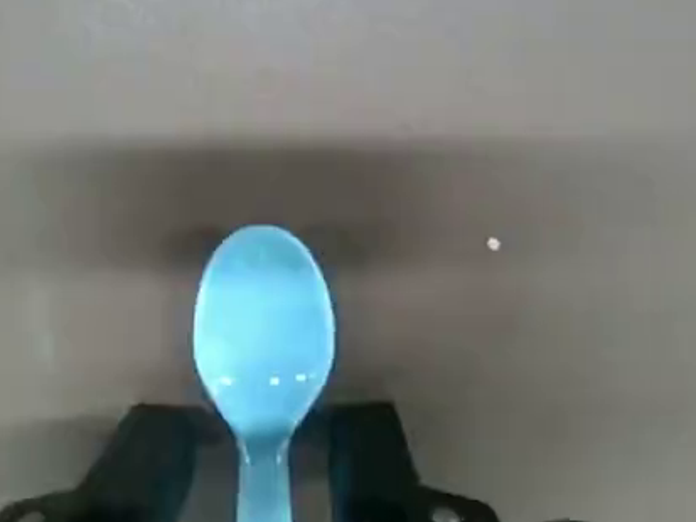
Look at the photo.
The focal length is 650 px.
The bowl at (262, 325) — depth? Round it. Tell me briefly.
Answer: 14 centimeters, roughly.
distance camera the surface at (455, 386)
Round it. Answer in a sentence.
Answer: It's roughly 17 centimeters from the lens.
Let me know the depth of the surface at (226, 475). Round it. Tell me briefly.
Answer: Around 17 centimeters.
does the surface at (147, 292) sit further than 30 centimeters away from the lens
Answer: no
